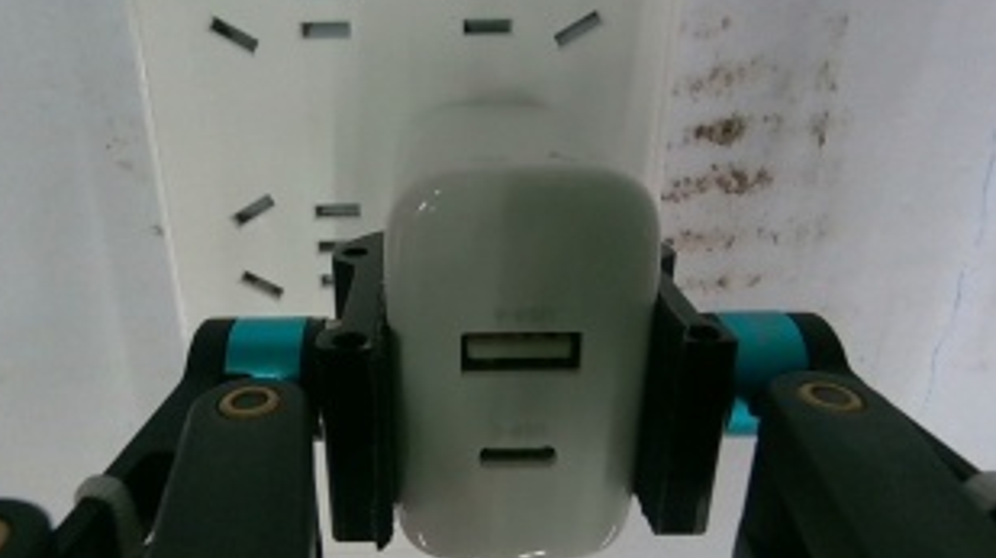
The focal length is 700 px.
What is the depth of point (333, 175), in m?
0.117
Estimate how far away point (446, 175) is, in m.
0.082
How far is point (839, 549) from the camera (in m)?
0.058
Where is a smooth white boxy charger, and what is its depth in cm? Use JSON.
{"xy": [520, 237], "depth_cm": 8.3}
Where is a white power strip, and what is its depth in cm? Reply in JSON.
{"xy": [336, 17], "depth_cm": 10.8}
